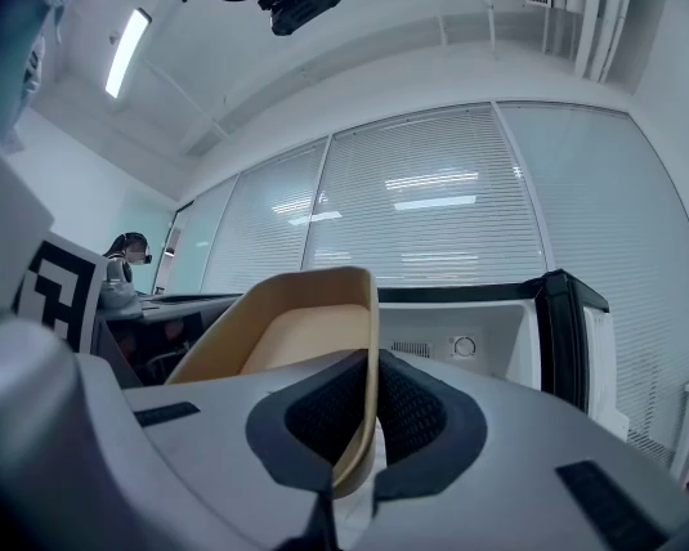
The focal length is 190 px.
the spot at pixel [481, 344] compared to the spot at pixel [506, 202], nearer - The spot at pixel [481, 344].
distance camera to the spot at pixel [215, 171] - 220 cm.
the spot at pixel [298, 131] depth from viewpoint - 147 cm.
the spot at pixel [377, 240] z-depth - 87 cm.
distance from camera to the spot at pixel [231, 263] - 139 cm.
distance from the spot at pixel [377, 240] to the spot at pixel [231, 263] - 113 cm.
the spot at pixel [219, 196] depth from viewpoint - 186 cm.
